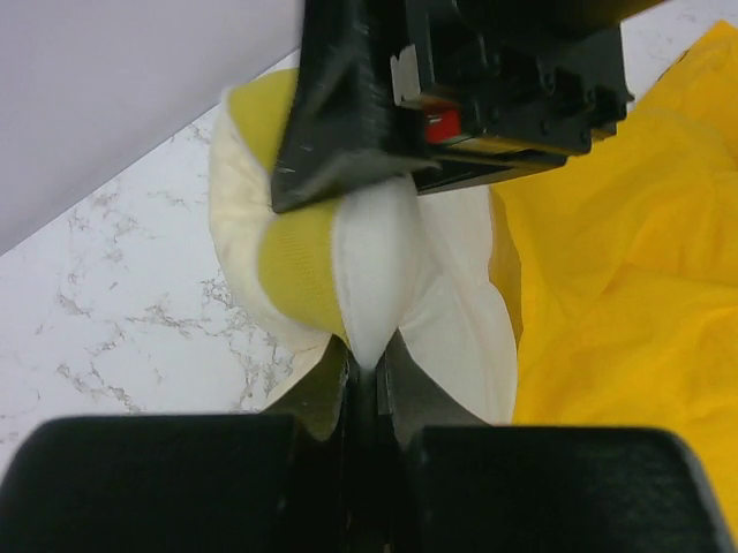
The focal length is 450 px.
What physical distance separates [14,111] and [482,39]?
26.11 inches

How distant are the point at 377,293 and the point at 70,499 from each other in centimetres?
9.2

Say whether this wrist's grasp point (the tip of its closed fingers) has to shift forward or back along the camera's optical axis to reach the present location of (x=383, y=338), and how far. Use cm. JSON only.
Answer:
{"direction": "back", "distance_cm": 3.1}

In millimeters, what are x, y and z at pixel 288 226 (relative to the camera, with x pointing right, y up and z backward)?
(-27, 16, -140)

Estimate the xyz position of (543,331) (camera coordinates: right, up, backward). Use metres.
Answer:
(0.103, -0.032, -0.277)

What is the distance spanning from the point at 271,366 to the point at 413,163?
40.2cm

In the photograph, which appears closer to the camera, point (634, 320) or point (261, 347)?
point (634, 320)

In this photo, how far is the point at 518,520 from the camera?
2.9cm

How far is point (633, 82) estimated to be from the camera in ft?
1.635

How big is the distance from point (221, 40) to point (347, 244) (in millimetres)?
619

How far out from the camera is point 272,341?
1.573 feet

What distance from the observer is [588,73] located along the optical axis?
4.02 inches

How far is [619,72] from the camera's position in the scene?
113mm

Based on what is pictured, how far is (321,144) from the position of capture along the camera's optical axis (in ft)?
0.389

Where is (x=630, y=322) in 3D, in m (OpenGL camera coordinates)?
(0.172, -0.029, -0.302)

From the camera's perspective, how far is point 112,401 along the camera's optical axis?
0.499m

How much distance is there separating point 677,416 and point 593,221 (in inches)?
5.57

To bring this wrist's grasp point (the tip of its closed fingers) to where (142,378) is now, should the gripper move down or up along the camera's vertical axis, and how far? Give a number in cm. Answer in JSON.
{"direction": "down", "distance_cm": 9.3}

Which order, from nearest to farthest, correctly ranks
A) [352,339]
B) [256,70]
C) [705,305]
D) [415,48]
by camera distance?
[415,48] < [352,339] < [705,305] < [256,70]

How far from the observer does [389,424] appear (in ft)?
0.241

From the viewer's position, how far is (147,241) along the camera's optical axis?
58.0 centimetres

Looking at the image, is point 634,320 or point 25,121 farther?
point 25,121

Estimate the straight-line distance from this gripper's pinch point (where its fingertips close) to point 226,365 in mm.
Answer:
376

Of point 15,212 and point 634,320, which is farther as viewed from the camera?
point 15,212

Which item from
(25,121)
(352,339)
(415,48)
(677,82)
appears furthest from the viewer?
(25,121)

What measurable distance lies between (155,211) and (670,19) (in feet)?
2.221

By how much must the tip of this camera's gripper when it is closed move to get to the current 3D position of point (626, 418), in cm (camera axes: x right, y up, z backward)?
(16.7, -7.4, -14.5)
